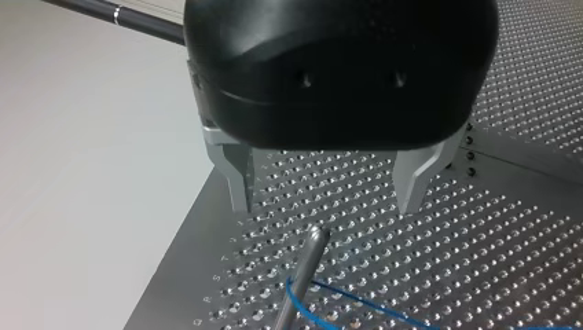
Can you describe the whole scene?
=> A black gripper with two open grey fingers is seen above a metal board covered in rows of holes. A rounded metal rod stands below it, with a thin blue strand near it. A plain pale surface fills the left side of the view.
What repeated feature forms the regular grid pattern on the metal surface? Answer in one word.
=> Holes
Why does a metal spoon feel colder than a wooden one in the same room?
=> Metal conducts heat away from your hand faster than wood does, so it feels colder even at the same temperature.
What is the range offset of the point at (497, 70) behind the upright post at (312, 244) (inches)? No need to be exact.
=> About 19 inches
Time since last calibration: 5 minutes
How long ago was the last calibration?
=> 5 minutes ago
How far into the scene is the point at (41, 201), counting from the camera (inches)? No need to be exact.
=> About 16 inches
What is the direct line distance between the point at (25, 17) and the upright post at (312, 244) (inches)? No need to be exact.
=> About 24 inches
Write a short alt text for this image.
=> A black gripper with two grey fingers hovers over a perforated metal board with a metal rod and a blue strand.
